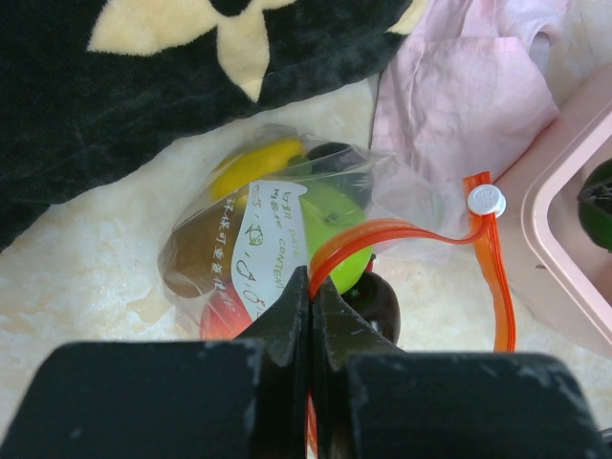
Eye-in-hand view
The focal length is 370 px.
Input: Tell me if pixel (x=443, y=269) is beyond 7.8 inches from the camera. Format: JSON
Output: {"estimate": true}
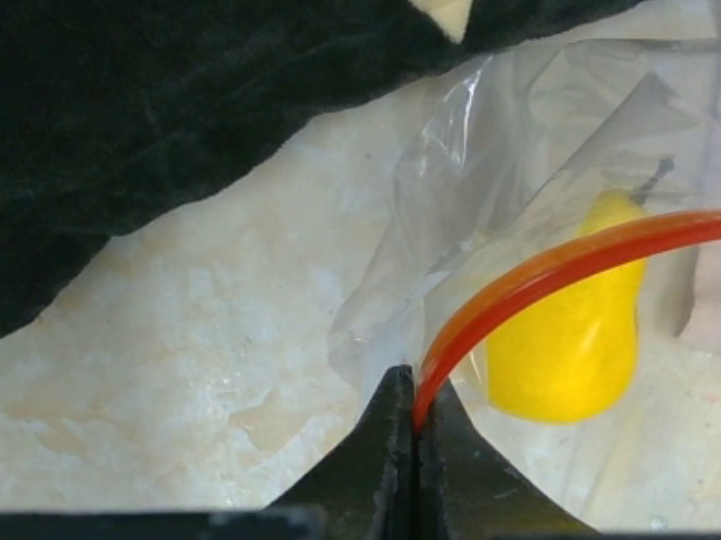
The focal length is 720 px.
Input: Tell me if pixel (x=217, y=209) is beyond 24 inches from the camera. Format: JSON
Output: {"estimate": false}
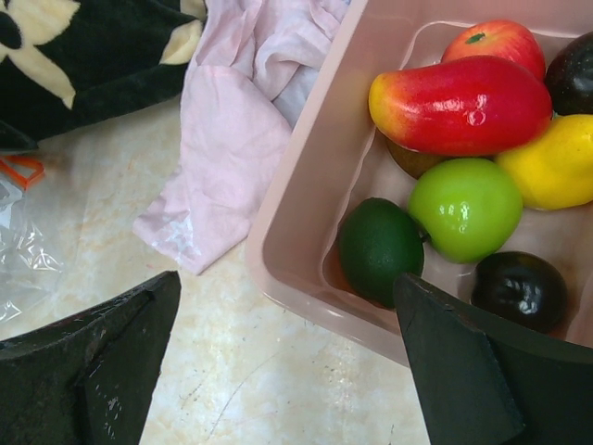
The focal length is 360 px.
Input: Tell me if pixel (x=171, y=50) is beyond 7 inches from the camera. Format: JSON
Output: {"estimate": true}
